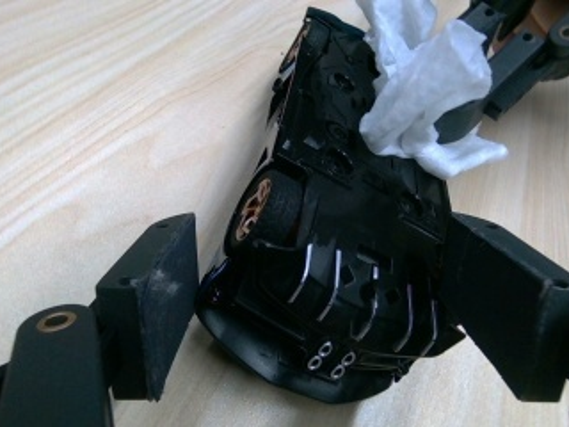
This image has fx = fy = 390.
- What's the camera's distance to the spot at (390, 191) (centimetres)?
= 9.9
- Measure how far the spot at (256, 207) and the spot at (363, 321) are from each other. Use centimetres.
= 3.3
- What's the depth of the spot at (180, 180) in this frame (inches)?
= 5.6
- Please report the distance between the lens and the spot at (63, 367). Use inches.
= 2.0
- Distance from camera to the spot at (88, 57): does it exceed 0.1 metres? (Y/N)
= Y.
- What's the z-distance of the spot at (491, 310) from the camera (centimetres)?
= 7.5
